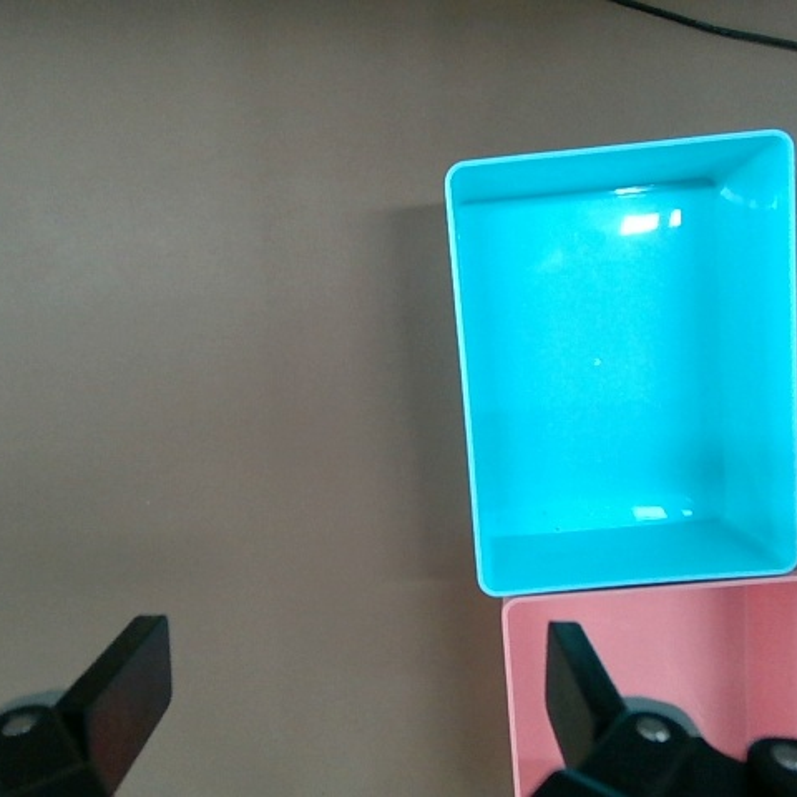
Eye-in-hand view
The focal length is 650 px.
How wide is the blue bin at column 625, row 274, so I know how far to open the claw? Answer: 252 mm
How far does the pink bin at column 728, row 651 lie from the point of view of this shot? Answer: 582 mm
